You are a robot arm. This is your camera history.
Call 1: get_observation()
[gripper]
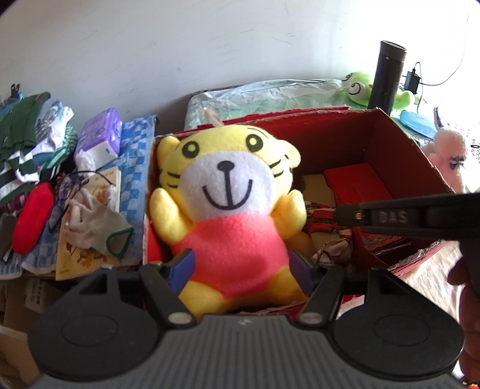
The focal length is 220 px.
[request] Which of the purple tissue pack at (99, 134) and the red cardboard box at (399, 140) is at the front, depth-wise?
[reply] The red cardboard box
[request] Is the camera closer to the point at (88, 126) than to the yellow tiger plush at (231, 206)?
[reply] No
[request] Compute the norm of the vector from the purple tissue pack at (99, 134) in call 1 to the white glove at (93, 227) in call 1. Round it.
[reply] 0.22 m
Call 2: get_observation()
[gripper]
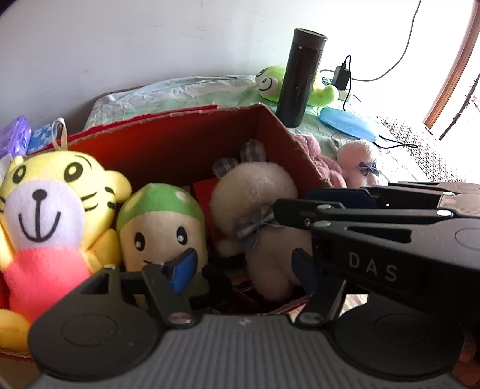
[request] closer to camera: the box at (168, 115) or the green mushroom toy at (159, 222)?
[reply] The green mushroom toy
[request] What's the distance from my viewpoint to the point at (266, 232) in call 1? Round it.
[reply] 0.18 m
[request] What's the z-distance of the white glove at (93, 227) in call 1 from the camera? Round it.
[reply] 0.29 m
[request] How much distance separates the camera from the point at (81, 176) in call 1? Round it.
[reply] 0.38 m
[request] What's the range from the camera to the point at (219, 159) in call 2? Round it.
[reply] 0.26 m
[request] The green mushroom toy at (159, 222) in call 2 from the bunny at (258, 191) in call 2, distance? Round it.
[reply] 0.08 m
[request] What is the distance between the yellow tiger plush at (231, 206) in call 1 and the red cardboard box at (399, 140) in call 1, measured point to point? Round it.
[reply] 0.23 m
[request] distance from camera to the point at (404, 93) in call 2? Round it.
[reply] 0.82 m
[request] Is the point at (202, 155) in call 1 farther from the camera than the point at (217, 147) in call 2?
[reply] No
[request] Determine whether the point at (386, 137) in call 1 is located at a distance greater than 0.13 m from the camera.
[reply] Yes
